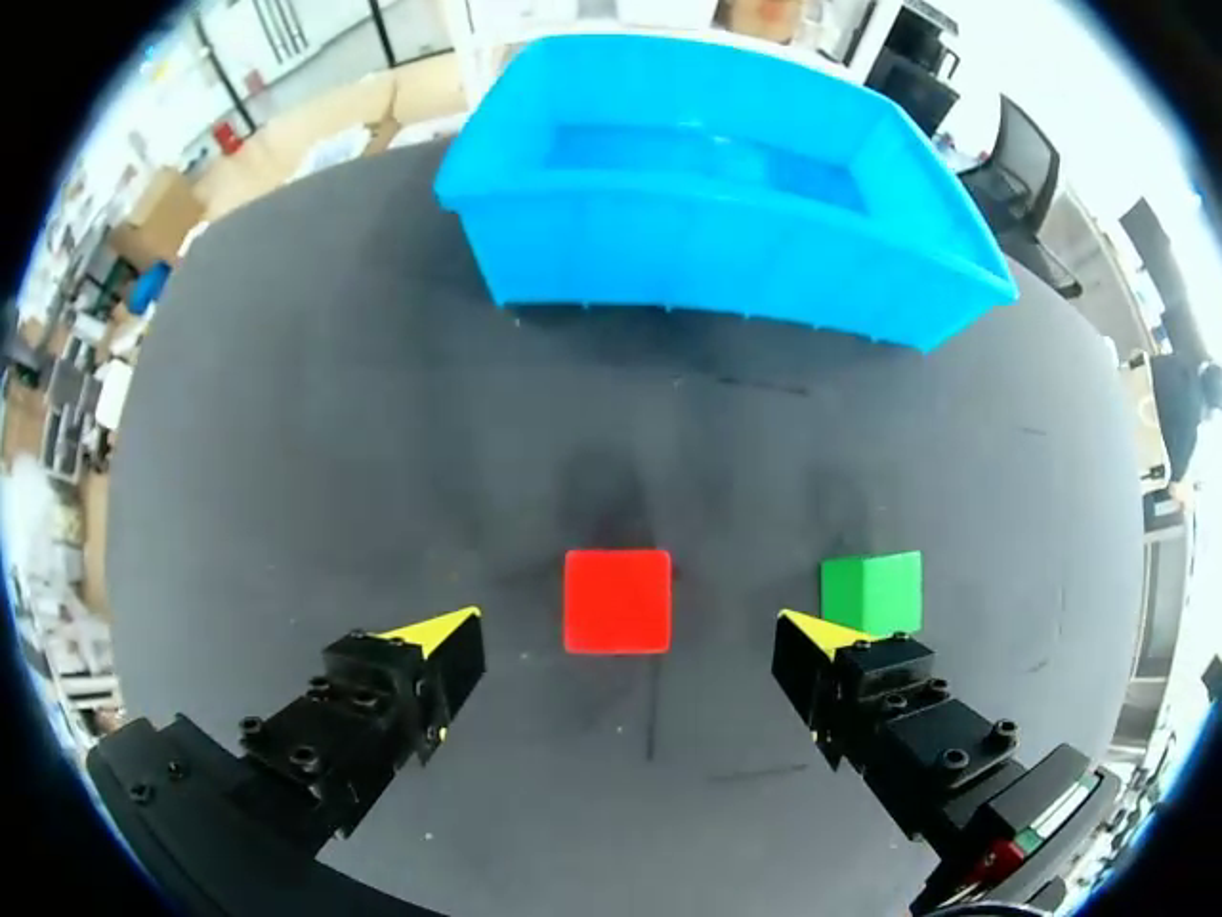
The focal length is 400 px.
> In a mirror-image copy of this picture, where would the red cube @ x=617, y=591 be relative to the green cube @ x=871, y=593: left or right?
Right
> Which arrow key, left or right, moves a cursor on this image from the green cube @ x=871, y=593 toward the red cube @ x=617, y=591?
Left
